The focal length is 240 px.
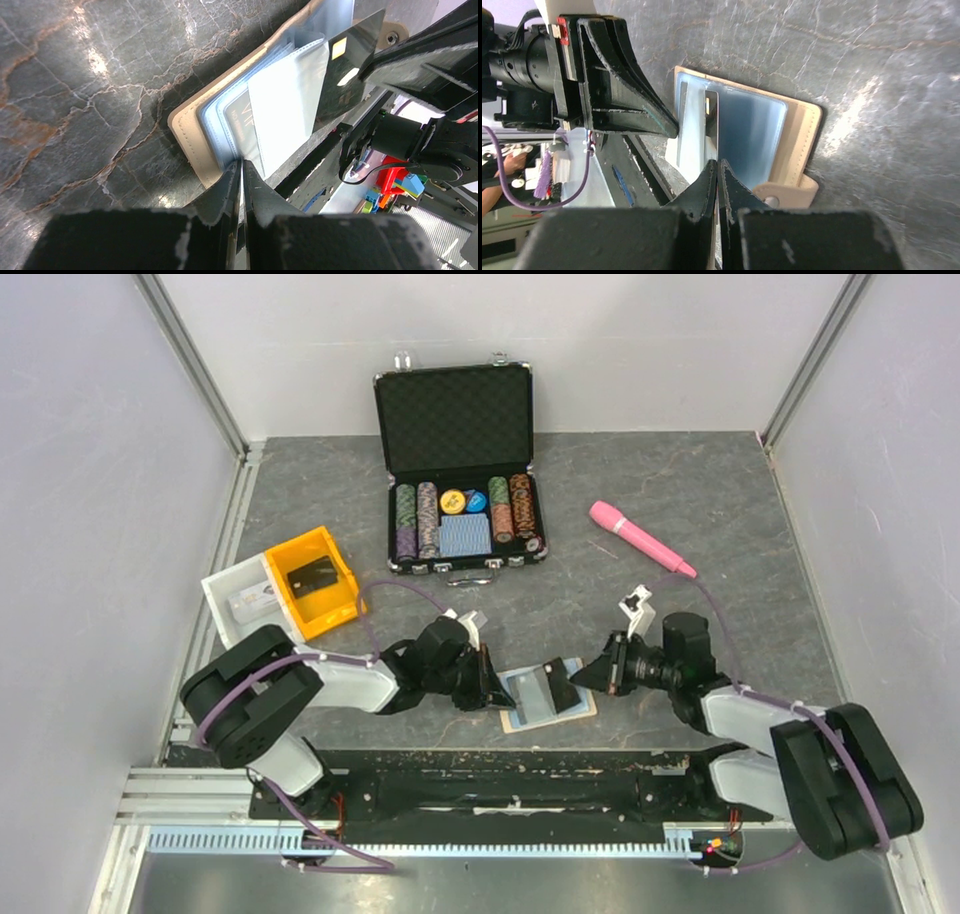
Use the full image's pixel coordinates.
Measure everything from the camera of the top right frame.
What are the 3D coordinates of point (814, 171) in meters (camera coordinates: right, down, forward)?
(0.055, 0.021, 0.141)

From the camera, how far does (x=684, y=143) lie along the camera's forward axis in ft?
0.73

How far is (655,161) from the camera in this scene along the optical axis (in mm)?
301

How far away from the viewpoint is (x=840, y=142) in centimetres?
12.9

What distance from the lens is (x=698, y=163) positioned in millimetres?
198

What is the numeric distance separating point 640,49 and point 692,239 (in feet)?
1.09

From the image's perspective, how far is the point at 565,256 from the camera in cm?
3.0

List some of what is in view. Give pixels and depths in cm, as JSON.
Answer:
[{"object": "card", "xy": [712, 126], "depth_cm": 16.7}]

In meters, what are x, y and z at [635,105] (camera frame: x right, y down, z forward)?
(-0.078, -0.028, 0.226)

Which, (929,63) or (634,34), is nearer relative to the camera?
(929,63)

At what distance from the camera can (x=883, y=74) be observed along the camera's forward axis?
0.11 m

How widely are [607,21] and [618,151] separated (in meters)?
0.23

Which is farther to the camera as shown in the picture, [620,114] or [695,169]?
[620,114]

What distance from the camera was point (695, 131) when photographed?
0.662 feet

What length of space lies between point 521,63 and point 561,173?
0.65 m

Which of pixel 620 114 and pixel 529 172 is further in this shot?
pixel 529 172

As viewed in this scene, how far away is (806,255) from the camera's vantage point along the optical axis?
0.03m

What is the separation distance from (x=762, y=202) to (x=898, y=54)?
0.09 metres
